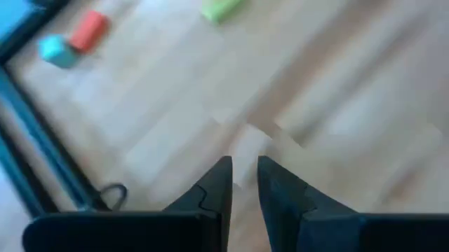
Question: An instruction says 'move ___ from the teal block located at [57, 52] to reach the green block located at [220, 10]' in the camera's view. Which word would make it wrong, right or left?
Answer: left

Question: Suppose a haze effect is added that grows stronger toward the bottom of the picture; which of the green block located at [220, 10] or the teal block located at [57, 52] looks hazier?
Answer: the teal block

Question: Listing the red block located at [92, 27] and the green block located at [220, 10] by position from left to right, someone accidentally reversed the order. Which ended up last, the green block located at [220, 10] or the red block located at [92, 27]?
Answer: the red block

Question: Suppose someone pokes the red block located at [92, 27] so it slides right in the picture; does it go away from the centre or toward the centre of the frame?
Answer: toward the centre

